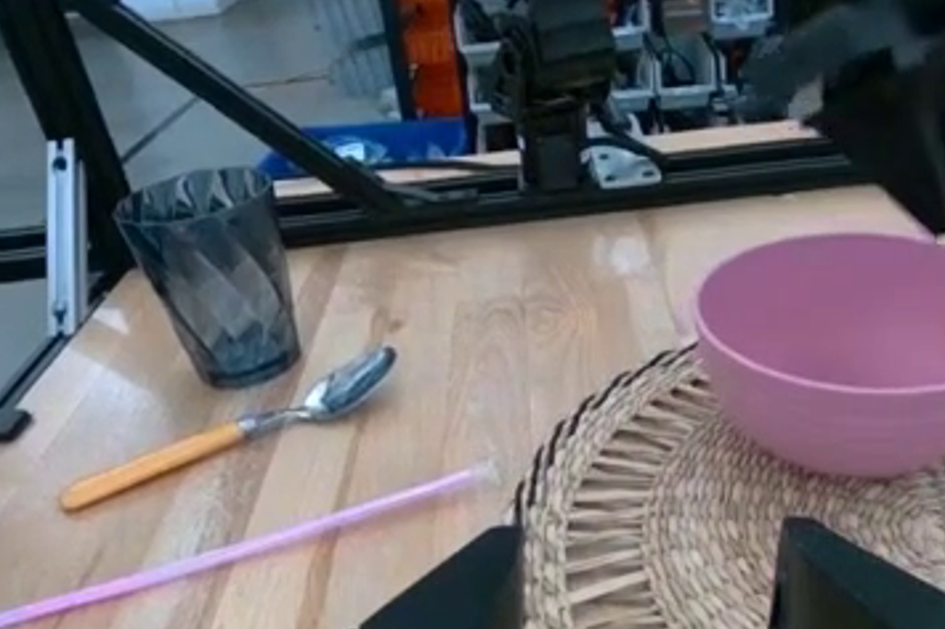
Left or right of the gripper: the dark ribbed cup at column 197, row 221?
That's left.
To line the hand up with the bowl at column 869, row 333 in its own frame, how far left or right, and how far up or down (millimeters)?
To line the gripper up with the bowl at column 869, row 333 in its own frame, it should move 151 millimeters right and 65 millimeters down.
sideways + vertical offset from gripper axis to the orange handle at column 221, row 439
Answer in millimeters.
Move the gripper 198 millimeters left and 127 millimeters down.
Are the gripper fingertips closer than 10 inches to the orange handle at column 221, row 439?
no
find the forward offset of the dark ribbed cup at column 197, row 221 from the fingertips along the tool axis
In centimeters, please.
38.0 centimeters from the fingertips.
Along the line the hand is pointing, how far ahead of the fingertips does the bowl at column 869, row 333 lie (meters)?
Still 0.339 meters.
